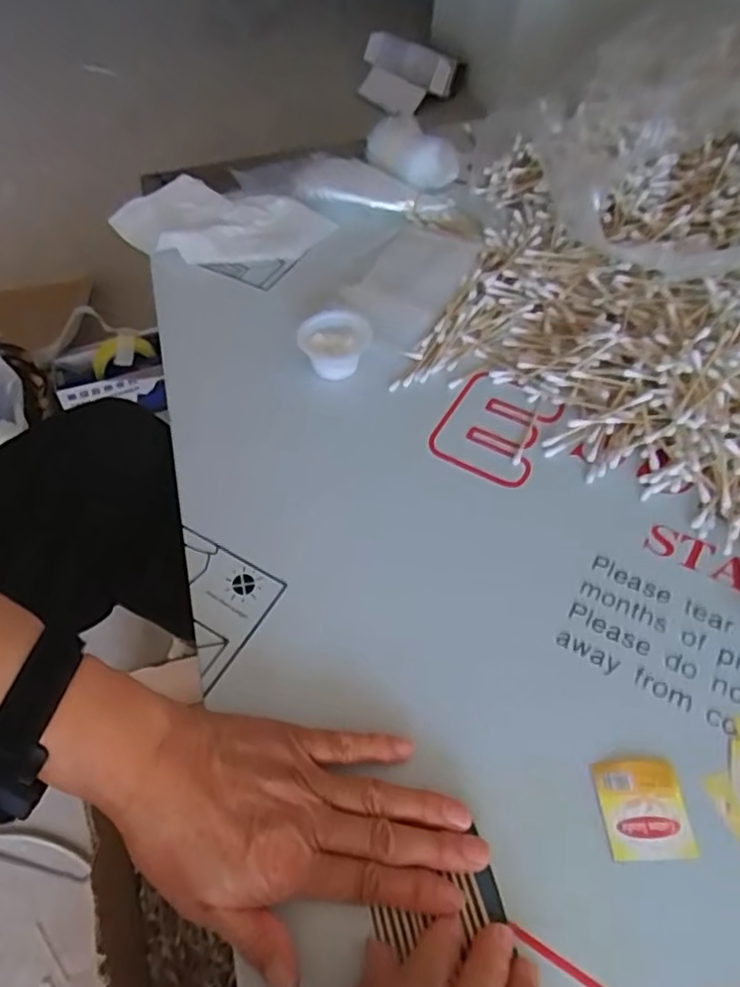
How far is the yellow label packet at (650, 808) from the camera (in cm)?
31.9
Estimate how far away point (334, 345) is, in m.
0.486
